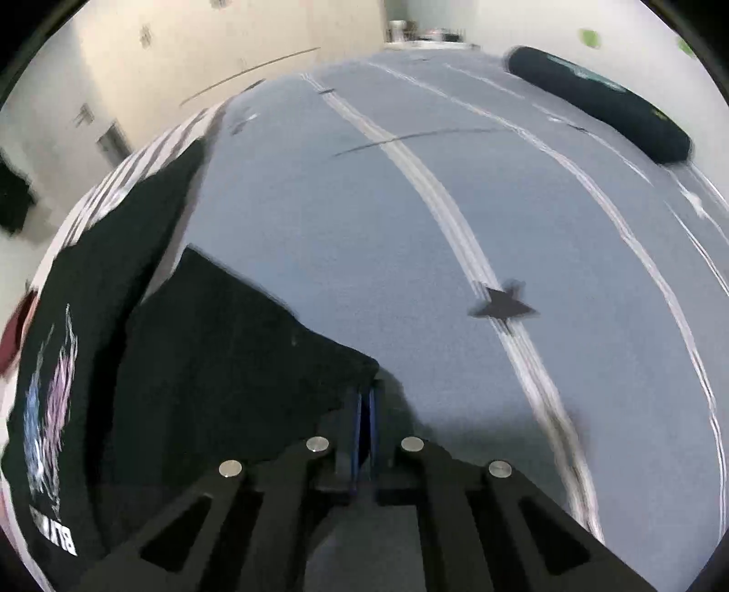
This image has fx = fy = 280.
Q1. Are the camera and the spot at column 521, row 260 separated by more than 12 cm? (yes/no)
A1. Yes.

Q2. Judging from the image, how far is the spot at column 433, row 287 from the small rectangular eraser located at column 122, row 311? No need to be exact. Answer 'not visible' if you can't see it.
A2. not visible

